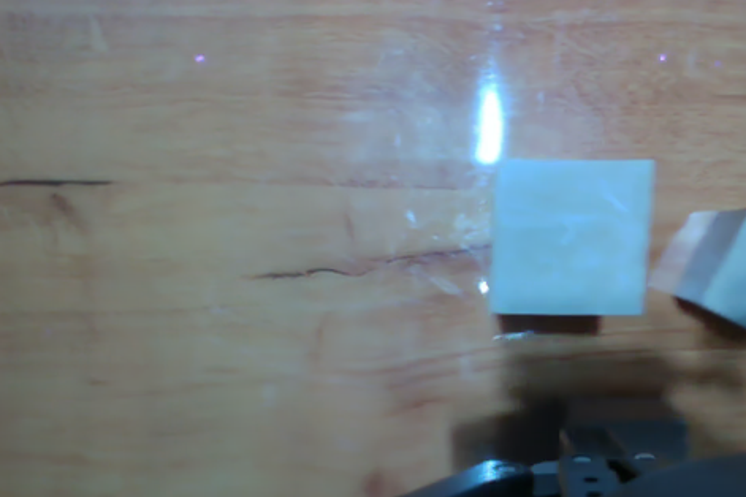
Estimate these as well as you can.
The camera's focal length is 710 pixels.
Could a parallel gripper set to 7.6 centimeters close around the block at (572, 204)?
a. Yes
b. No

a. Yes

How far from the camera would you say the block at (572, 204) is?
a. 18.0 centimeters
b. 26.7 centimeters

b. 26.7 centimeters

